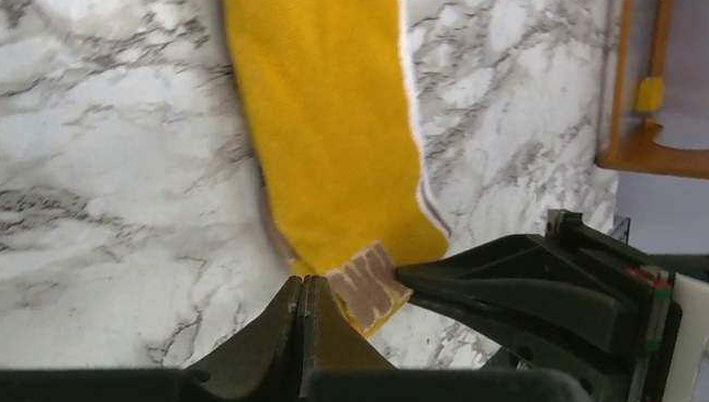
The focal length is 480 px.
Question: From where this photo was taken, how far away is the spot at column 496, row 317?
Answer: around 24.1 cm

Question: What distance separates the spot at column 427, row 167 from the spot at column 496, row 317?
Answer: around 14.5 cm

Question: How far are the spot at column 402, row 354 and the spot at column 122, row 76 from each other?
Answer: around 29.0 cm

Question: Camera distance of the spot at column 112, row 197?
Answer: around 19.0 cm

